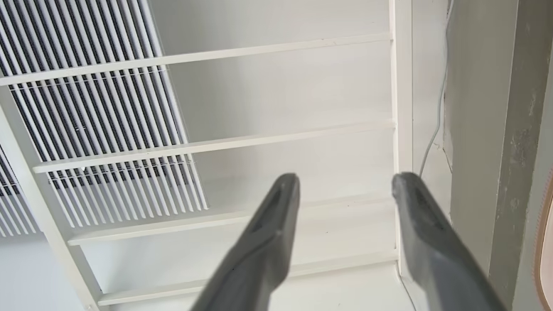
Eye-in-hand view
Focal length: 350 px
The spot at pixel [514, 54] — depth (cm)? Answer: 56.5
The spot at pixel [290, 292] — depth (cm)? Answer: 97.8
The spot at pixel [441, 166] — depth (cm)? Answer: 103.7
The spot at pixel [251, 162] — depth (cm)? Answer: 109.6
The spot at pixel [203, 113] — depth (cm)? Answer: 105.4
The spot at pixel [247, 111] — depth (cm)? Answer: 104.7
